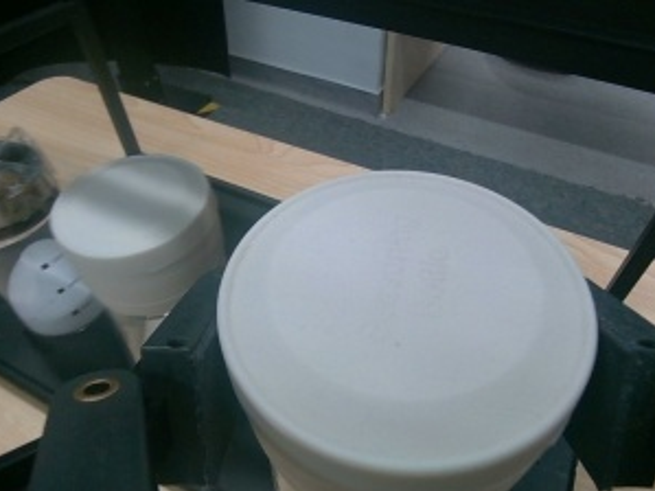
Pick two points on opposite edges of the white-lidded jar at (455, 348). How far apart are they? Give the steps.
True size ≈ 5.5 cm
Edge pixels: (222, 348), (596, 348)
Size in pixels = 596 - 222 = 374 px
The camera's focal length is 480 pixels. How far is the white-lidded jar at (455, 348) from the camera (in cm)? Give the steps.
Distance = focal length · true size / size in pixels = 480 · 5.5 / 374 = 7.1 cm
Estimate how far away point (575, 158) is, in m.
1.542
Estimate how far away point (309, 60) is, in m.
1.729
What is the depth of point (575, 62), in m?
0.198
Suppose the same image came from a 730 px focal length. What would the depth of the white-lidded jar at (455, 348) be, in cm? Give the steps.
Distance = focal length · true size / size in pixels = 730 · 5.5 / 374 = 10.7 cm
